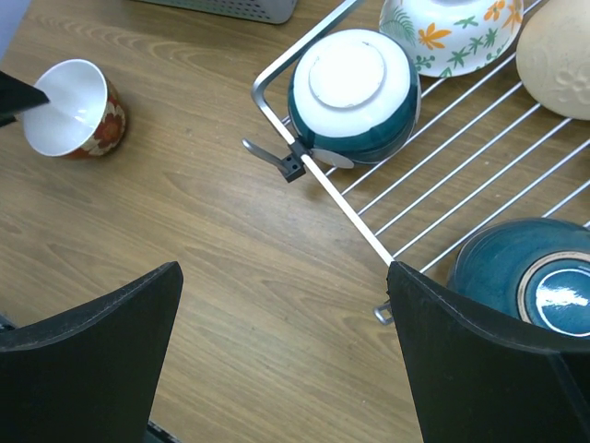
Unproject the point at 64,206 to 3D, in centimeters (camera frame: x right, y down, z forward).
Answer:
(-29.6, -2.2, 45.7)

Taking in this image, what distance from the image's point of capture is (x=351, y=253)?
35.7 centimetres

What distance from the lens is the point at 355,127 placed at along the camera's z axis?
275 millimetres

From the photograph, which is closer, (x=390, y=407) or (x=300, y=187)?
(x=390, y=407)

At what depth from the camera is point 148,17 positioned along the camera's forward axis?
0.476 m

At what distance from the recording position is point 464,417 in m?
0.080

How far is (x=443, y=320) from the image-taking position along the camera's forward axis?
90mm

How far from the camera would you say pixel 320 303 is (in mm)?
356

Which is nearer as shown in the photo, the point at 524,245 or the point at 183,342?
the point at 524,245

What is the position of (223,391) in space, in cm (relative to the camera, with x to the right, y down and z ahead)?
(-7.5, 17.0, 36.5)

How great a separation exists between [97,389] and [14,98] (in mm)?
387

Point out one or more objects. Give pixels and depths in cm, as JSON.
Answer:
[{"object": "floral bowl", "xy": [452, 28], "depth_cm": 28.3}, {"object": "upside-down teal bowl", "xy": [351, 92], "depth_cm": 26.9}, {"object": "cream bowl", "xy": [558, 55], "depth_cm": 26.3}]

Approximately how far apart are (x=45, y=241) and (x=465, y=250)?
48.3cm

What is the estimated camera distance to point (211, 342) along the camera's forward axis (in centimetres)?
37.7

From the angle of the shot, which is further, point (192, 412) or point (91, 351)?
point (192, 412)

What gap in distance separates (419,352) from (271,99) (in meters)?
0.356

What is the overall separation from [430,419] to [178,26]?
1.676ft

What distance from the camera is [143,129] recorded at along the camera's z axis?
17.58 inches
